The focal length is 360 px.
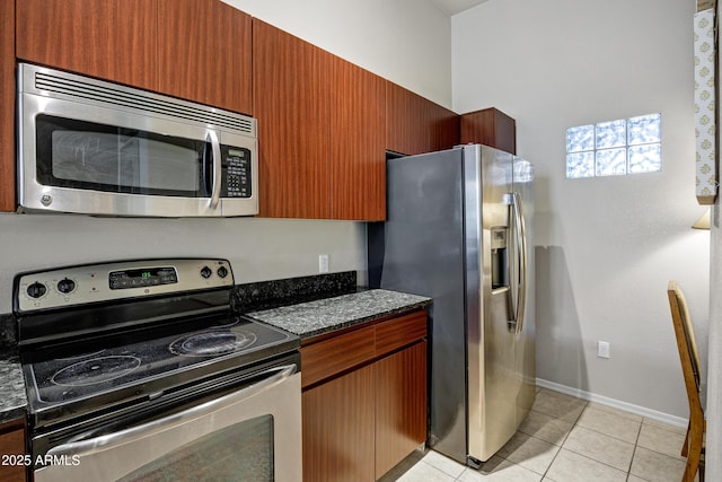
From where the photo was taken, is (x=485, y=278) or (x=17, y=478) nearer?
(x=17, y=478)

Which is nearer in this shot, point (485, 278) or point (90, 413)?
point (90, 413)

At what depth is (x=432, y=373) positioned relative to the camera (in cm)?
212

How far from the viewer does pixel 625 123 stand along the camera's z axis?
255 cm

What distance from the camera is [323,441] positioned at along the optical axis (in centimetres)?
151

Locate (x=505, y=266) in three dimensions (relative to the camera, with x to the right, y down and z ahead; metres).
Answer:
(0.86, 0.15, 2.12)

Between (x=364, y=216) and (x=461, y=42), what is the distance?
7.67 feet

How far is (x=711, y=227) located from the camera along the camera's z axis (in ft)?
5.85

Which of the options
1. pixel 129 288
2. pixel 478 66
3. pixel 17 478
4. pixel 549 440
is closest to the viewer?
pixel 17 478

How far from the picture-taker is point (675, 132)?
2.36 meters

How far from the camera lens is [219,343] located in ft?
4.29

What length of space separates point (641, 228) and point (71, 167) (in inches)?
125

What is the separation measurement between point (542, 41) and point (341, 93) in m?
2.03

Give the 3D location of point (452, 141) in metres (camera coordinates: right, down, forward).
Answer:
(0.74, -0.80, 2.88)

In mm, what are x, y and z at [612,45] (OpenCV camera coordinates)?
(1827, -1421, 2596)

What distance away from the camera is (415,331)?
2010mm

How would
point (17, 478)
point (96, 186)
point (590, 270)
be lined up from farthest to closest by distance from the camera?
point (590, 270) > point (96, 186) > point (17, 478)

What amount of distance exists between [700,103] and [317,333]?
1760 mm

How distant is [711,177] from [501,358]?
1.27m

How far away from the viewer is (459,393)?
79.1 inches

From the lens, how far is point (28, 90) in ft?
3.33

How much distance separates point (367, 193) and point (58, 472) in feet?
5.60
